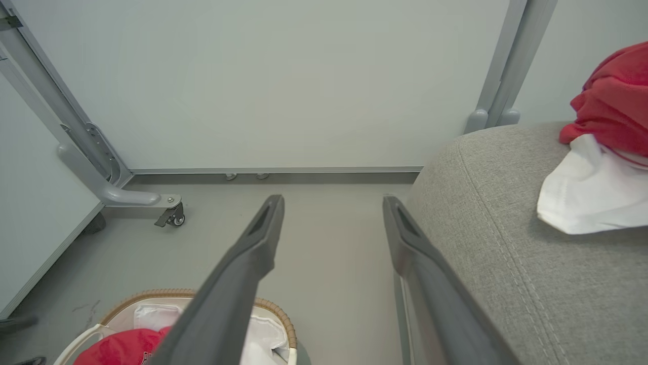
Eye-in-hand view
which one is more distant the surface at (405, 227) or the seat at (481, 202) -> Out of the surface at (405, 227) and the seat at (481, 202), the one further from the camera is the seat at (481, 202).
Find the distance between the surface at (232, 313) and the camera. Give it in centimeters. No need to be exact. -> The surface at (232, 313) appears at a camera distance of 6 cm.
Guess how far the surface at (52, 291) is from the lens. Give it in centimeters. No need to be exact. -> The surface at (52, 291) is at a depth of 54 cm.
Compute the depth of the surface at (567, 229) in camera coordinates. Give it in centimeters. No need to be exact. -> The surface at (567, 229) lies at roughly 17 cm from the camera.
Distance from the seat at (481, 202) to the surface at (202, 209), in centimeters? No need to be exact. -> The straight-line distance between the surface at (202, 209) and the seat at (481, 202) is 69 cm.
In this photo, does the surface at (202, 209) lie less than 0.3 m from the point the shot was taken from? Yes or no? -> no
